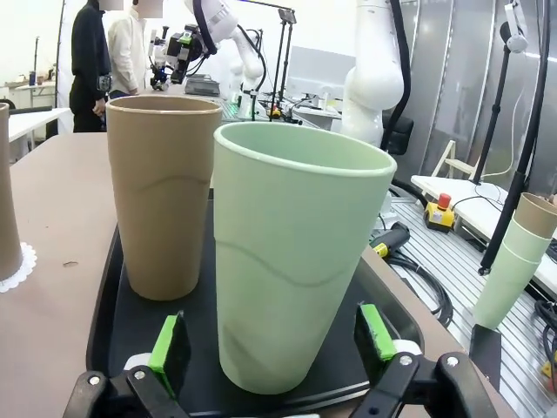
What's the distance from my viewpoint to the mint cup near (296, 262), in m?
The camera is 0.129 metres from the mint cup near (296, 262).
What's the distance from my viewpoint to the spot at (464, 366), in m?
The camera is 0.078 metres from the spot at (464, 366).
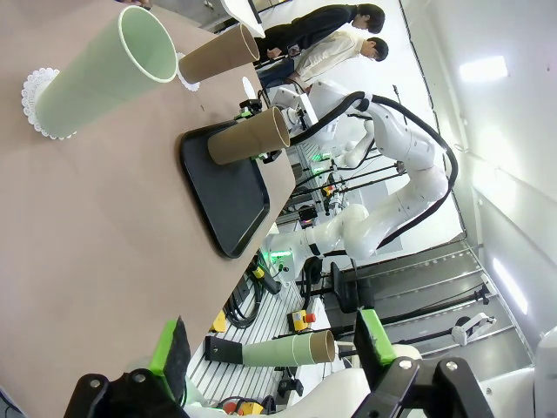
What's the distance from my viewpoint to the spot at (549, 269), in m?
The camera is 2.065 metres from the spot at (549, 269).
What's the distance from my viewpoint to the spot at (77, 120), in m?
The camera is 0.278 metres from the spot at (77, 120).
